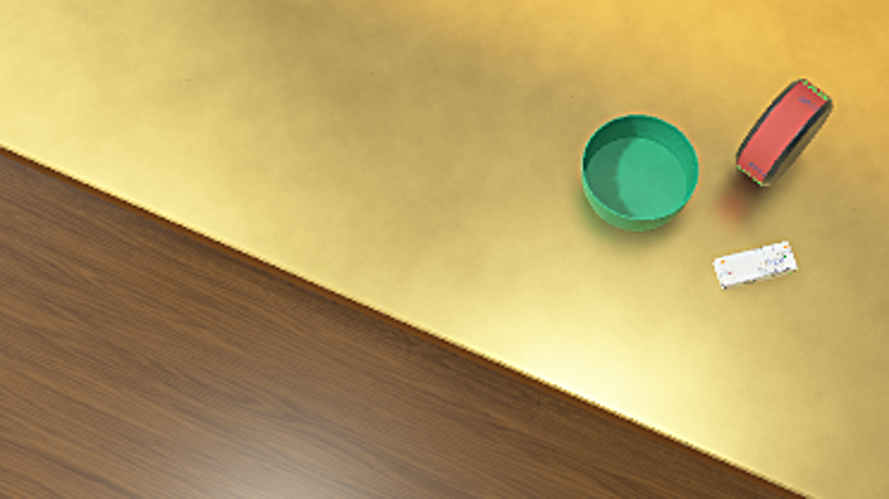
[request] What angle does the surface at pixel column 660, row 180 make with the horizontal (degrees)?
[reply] 0 degrees
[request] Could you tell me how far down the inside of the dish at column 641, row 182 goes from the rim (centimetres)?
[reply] 2.9 centimetres
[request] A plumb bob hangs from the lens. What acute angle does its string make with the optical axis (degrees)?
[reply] 23 degrees
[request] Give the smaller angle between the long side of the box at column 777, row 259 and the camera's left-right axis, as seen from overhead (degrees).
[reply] 13 degrees
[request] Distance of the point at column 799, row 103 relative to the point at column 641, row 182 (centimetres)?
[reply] 13.8 centimetres
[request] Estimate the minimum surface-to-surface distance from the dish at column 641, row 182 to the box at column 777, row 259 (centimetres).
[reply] 4.7 centimetres
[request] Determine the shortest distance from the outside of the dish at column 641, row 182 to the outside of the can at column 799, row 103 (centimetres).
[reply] 3.0 centimetres
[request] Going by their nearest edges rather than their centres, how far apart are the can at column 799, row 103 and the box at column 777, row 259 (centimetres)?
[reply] 4.7 centimetres
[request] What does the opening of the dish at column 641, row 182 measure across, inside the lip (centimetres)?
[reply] 9.1 centimetres
